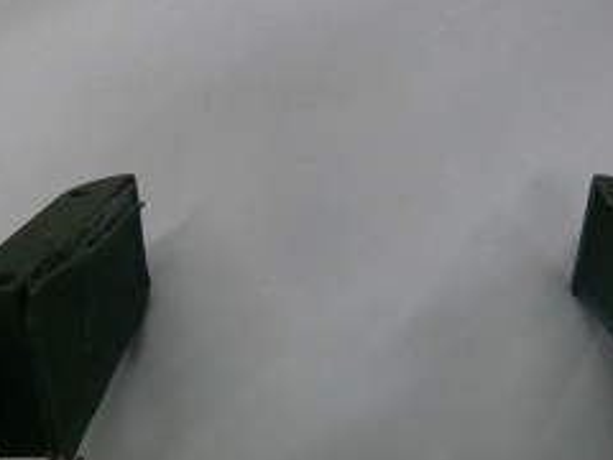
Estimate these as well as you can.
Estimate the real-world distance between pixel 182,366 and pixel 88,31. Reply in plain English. The Euclidean distance from pixel 182,366 to pixel 88,31 measures 0.084m.
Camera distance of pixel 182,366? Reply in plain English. The distance from the camera to pixel 182,366 is 0.099m.
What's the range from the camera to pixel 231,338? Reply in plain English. The distance from the camera to pixel 231,338 is 0.101m.
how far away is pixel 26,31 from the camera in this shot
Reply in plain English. Pixel 26,31 appears at a camera distance of 0.132m.
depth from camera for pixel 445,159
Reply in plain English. Pixel 445,159 lies at roughly 0.115m from the camera.
